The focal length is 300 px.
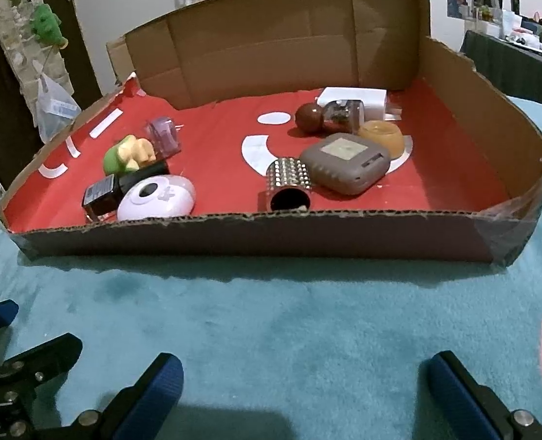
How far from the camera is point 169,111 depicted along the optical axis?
368 millimetres

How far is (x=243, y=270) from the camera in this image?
5.91 inches

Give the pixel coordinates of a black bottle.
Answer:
(103, 197)

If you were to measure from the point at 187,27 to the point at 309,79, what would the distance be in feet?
0.54

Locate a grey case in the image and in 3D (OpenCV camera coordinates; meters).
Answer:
(345,163), at (0.042, -0.034, 0.168)

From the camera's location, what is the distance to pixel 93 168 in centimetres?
26.8

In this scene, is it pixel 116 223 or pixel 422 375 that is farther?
pixel 116 223

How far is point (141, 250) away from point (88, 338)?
6.0 centimetres

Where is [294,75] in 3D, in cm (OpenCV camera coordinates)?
(2.3, -17.1, 32.2)

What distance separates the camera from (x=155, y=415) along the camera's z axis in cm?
7.9

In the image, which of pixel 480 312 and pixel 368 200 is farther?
pixel 368 200

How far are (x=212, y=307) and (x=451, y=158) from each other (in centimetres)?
17.3

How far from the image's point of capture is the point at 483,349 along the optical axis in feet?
0.30

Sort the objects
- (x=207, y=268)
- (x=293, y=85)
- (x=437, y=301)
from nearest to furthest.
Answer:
(x=437, y=301)
(x=207, y=268)
(x=293, y=85)

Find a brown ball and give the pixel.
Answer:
(308,117)

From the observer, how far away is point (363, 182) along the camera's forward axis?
0.541ft

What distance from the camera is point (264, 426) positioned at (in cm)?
9.1

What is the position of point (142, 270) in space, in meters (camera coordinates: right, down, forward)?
(-0.077, 0.027, 0.164)

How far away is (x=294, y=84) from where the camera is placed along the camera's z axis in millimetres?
331

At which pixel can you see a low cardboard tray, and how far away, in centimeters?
[254,238], 13.3 centimeters

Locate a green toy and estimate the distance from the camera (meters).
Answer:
(128, 155), 0.225 meters

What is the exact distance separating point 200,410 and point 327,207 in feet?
0.41

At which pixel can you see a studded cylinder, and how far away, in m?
(289, 182), 0.157 m
